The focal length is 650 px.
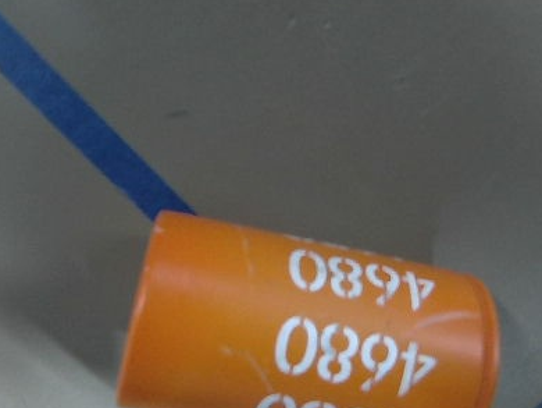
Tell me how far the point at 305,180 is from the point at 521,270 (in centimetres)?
7.1

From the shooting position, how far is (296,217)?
181 millimetres

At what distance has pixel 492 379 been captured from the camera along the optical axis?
0.544 feet

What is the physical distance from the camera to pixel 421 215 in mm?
181

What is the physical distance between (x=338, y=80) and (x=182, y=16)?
0.042 metres

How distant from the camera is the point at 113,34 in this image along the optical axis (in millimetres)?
164

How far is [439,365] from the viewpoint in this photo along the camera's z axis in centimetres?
16.3

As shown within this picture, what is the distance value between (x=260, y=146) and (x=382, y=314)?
0.177ft

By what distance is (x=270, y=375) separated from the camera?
16.0cm

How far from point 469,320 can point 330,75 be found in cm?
7.3

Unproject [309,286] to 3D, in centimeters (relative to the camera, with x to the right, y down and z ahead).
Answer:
(1.0, 2.0, 16.1)

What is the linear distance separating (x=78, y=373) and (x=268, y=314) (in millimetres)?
67

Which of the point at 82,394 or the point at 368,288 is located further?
the point at 82,394

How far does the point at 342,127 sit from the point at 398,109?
15 millimetres

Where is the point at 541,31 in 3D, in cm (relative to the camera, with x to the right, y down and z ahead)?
(7.0, -4.5, 16.8)

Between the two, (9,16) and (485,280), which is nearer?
(9,16)

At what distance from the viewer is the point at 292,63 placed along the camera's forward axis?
0.548 ft

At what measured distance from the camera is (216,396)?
0.162 m

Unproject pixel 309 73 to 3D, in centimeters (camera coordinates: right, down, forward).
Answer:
(1.0, -3.4, 16.8)

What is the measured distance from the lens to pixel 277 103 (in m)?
0.170
